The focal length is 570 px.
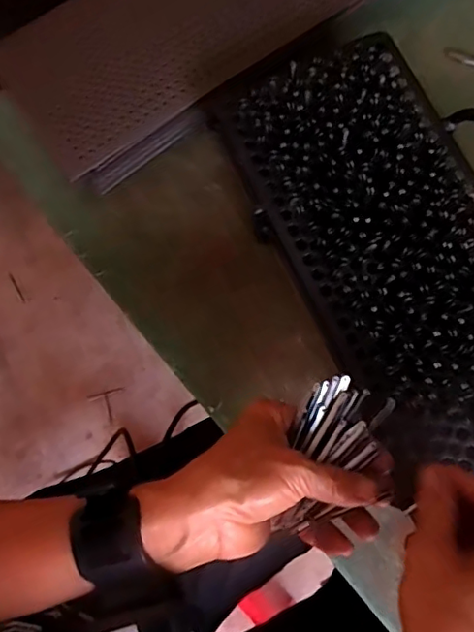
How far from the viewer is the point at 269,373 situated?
0.430 metres

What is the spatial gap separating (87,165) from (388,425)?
0.297m

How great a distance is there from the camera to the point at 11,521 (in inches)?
12.13

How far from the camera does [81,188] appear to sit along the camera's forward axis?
1.530 ft

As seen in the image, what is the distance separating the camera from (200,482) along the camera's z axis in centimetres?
29.6

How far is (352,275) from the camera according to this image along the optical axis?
1.208 feet

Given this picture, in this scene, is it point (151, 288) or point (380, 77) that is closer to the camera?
point (380, 77)

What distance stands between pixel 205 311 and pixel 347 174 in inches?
5.88

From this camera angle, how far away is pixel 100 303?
1.054 metres

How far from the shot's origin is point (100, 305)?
1.055 metres

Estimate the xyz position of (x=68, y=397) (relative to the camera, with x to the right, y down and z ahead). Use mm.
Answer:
(-296, 145, 1028)

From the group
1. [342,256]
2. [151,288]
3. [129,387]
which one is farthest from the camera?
[129,387]

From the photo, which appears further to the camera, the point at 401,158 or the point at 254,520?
the point at 401,158

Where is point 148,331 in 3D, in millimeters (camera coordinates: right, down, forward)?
(-68, 12, 450)

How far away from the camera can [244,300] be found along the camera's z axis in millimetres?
447

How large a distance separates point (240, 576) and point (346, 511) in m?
0.186

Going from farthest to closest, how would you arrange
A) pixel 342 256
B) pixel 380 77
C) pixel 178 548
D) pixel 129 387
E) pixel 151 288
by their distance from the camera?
pixel 129 387
pixel 151 288
pixel 380 77
pixel 342 256
pixel 178 548

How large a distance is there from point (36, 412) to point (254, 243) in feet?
2.352

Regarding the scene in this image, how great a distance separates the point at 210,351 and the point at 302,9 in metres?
0.291

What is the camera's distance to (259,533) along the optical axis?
311mm

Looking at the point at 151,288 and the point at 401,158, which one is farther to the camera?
the point at 151,288

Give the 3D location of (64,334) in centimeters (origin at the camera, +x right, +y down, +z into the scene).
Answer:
(-31.1, 3.5, 105.8)

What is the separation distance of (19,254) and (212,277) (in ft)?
2.369
